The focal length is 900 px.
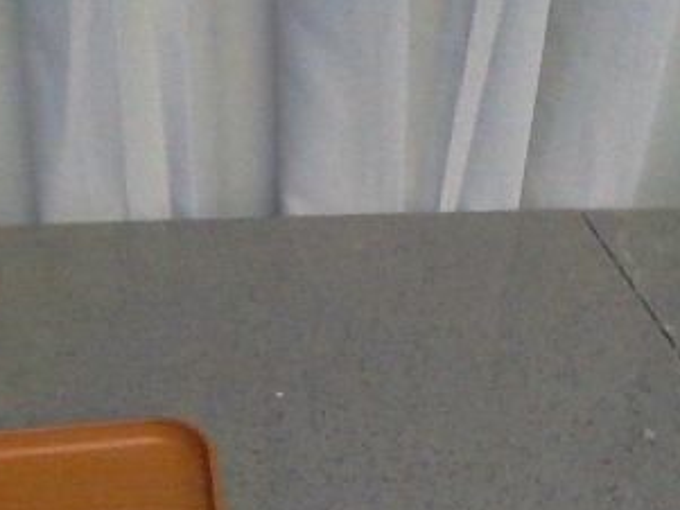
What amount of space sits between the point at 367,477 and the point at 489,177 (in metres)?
0.313

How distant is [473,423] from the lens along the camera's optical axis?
49.2 cm

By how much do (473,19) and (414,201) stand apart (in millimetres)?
146

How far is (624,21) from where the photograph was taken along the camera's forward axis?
0.637 meters

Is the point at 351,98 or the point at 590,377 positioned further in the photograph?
the point at 351,98

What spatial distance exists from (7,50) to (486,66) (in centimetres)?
33.3

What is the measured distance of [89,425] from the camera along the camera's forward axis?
458 millimetres

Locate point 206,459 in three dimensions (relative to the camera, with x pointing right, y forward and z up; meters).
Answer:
(-0.067, 0.441, -0.102)

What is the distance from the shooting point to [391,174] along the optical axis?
681 millimetres

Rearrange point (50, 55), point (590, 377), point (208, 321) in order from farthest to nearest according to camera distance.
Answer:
point (50, 55), point (208, 321), point (590, 377)

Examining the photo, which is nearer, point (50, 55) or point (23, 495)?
point (23, 495)

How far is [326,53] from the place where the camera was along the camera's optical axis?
62.4 centimetres

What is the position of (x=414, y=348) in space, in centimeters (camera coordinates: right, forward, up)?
(4.5, 55.3, -5.8)

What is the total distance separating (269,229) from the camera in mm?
687

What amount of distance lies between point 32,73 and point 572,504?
450 millimetres

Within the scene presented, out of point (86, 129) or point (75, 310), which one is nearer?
point (75, 310)

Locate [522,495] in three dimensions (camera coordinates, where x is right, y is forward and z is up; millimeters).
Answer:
(90, 445, -119)

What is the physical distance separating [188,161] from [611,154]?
12.30 inches

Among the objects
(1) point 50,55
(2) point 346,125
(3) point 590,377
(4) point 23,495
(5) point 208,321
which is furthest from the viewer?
(2) point 346,125

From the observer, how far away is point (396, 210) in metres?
0.702

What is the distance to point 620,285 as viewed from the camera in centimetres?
63.1

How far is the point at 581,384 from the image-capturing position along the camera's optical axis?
0.529 m

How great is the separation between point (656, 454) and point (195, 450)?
240 millimetres
